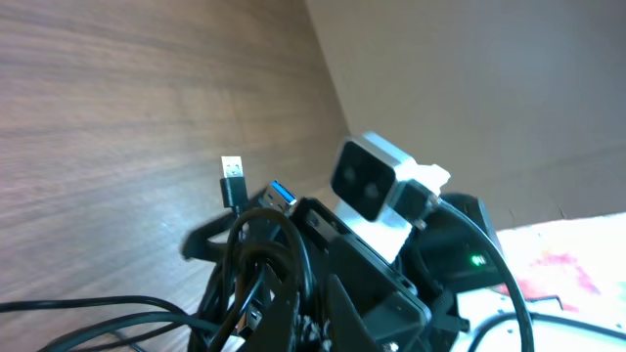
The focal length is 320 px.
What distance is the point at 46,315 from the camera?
0.24 meters

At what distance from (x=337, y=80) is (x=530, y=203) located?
58.4 centimetres

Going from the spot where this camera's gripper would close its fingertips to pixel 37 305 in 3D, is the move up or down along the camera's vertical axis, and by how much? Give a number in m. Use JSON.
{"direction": "down", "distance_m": 0.062}

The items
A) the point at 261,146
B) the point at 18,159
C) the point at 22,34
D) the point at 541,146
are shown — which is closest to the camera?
the point at 18,159

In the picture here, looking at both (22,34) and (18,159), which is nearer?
(18,159)

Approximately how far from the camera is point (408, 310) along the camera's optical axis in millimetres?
146

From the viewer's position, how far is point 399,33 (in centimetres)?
80.3

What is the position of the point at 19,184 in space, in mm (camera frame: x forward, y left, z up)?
(242, 227, -6)

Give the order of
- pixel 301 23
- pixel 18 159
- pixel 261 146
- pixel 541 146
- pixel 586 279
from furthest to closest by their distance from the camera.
pixel 586 279, pixel 301 23, pixel 541 146, pixel 261 146, pixel 18 159

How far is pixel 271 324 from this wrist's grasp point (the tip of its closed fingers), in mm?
33

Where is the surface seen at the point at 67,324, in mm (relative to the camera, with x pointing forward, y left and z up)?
(245, 193, -115)

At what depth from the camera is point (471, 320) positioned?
265mm

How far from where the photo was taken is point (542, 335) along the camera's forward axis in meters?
0.27

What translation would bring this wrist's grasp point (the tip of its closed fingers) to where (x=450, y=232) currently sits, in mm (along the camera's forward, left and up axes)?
(121, -95, -4)

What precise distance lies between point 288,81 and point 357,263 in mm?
567

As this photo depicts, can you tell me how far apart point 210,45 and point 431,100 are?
561 mm

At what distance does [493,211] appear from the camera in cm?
79.9

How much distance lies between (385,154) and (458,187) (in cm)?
72.5

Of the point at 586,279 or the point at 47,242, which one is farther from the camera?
the point at 586,279

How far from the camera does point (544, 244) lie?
208.1cm

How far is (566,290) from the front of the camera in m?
2.07

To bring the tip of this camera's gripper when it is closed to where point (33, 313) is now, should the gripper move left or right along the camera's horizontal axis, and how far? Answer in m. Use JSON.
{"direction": "left", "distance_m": 0.204}

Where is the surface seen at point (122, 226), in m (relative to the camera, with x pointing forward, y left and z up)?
(0.301, 0.183, -0.047)

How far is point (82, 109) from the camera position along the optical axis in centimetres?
29.7

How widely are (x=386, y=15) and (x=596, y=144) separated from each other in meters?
0.56

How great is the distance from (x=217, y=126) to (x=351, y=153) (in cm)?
31.8
